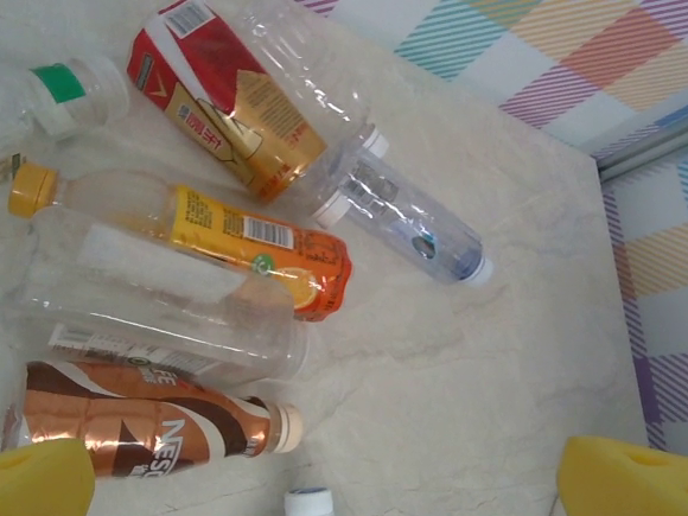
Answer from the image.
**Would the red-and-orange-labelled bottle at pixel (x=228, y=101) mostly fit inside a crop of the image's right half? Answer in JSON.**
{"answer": "no"}

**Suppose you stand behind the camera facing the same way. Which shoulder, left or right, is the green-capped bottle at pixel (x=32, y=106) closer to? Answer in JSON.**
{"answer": "left"}

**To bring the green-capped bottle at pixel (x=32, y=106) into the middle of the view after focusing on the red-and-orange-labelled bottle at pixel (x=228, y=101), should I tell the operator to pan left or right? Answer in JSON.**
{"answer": "left"}

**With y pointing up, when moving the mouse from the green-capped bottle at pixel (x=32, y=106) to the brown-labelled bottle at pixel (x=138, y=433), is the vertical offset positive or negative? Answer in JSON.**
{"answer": "negative"}

